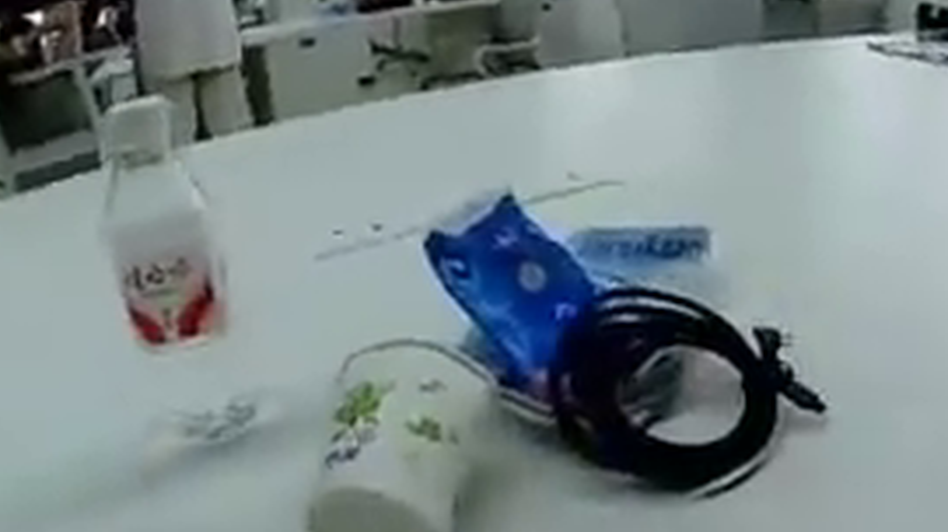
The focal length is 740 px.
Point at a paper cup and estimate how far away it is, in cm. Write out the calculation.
Position in the image: (411, 404)
Endpoints: (327, 445), (466, 478)
Span in pixels = √((466 − 327)² + (478 − 445)²) = 143 px
Physical span ≈ 5.4 cm
Depth = focal length × physical span / span in pixels = 740 × 5.4 / 143 = 27.9 cm
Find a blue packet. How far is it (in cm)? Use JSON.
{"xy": [494, 260], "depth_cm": 39.1}
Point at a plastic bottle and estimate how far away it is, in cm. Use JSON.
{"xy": [162, 246], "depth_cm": 30.9}
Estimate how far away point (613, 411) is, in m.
0.32
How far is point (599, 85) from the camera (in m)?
1.10
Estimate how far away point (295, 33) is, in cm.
302.3
